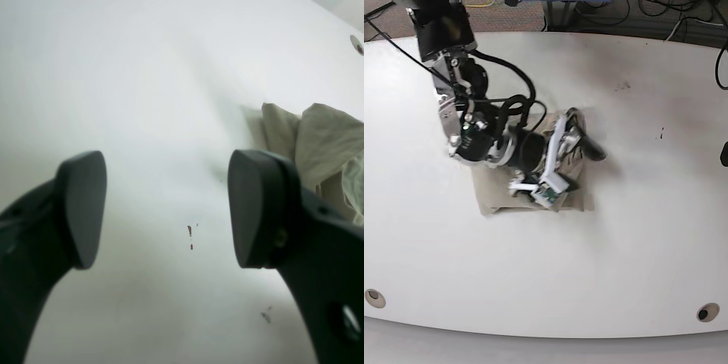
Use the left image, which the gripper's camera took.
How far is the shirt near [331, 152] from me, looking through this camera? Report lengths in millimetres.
342 mm.

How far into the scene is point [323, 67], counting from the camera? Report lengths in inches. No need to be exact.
22 in.

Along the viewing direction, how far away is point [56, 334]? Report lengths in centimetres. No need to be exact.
19 cm.

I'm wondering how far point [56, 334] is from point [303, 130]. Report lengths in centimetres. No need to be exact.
35 cm.

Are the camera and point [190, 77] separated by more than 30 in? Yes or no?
No.

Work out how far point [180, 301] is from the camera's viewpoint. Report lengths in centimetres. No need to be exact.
24 cm.

